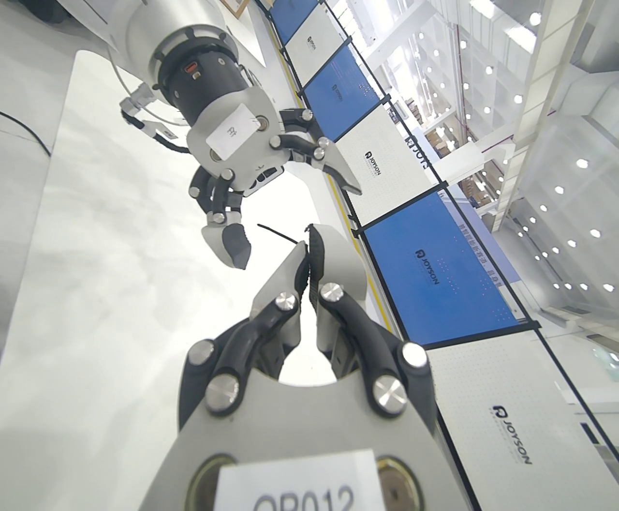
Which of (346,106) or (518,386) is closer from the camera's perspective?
(518,386)

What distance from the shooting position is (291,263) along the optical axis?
0.113m

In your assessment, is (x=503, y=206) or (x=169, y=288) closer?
(x=169, y=288)

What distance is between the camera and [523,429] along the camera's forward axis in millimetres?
1470

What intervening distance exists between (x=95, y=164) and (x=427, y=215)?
2.488 meters

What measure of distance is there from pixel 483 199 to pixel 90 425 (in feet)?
24.532

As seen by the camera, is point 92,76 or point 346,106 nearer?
point 92,76

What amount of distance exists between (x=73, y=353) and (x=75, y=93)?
0.345 m

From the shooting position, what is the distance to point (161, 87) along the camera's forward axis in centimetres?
16.0

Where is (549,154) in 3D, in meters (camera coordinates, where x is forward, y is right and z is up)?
(4.507, 4.860, 1.847)

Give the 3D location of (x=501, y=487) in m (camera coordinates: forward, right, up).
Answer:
(1.485, 1.298, -1.689)

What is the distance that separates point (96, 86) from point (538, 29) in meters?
5.099

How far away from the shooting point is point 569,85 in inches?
140.87

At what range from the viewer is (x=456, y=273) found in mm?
2082

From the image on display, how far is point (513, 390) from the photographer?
1.543 metres

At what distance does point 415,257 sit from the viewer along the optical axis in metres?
2.304

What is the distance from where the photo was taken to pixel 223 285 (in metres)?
0.346
